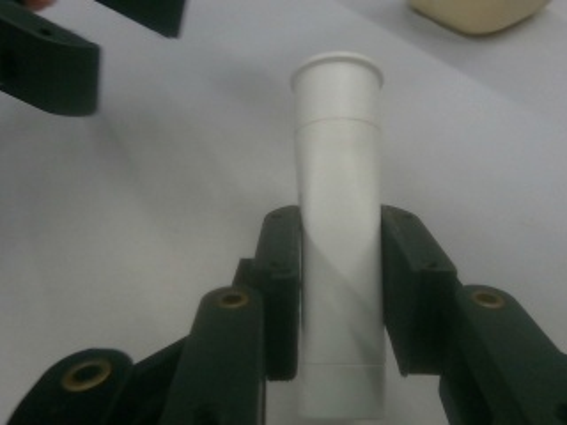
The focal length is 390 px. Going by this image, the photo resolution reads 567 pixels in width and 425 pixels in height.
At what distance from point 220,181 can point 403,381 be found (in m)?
0.12

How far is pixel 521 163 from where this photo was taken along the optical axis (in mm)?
177

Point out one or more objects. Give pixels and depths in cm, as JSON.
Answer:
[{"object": "tube", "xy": [337, 133], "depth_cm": 8.6}]

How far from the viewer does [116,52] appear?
0.899ft

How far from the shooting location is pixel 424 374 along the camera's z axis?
0.238 ft

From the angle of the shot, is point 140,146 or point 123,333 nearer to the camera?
point 123,333

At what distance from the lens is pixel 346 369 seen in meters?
0.08

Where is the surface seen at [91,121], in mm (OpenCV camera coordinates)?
(-111, -53, 228)

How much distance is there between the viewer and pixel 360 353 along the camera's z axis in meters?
0.08

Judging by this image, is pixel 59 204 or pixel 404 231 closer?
pixel 404 231

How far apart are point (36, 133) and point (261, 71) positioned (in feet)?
0.44

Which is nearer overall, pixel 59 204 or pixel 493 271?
pixel 493 271

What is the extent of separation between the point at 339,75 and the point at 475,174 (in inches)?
4.67

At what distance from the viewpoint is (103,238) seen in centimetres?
17.5

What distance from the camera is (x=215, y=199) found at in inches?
7.18

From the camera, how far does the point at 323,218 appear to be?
0.279 feet

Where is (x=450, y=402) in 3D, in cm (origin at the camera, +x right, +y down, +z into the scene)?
(3.0, 3.4, 6.7)

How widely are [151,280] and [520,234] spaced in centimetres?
15.3
